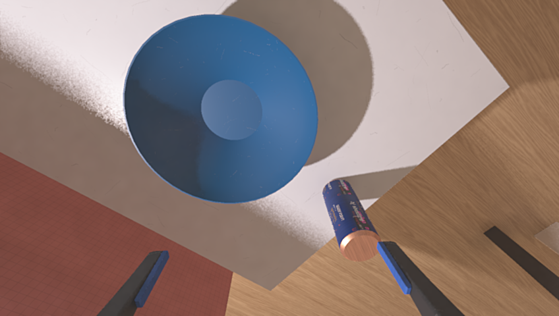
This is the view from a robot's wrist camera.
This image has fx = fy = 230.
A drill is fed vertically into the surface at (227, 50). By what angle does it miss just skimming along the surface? around 47 deg
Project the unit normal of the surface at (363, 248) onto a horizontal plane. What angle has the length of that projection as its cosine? around 90 deg
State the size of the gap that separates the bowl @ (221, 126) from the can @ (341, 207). around 8.2 cm
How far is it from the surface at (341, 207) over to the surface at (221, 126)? around 21.7 cm
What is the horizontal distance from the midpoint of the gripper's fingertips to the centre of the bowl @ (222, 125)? around 6.4 cm
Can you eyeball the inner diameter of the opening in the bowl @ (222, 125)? around 23.2 cm
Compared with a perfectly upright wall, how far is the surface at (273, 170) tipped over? around 44 deg
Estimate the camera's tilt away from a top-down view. around 25 deg
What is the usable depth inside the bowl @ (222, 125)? around 6.9 cm
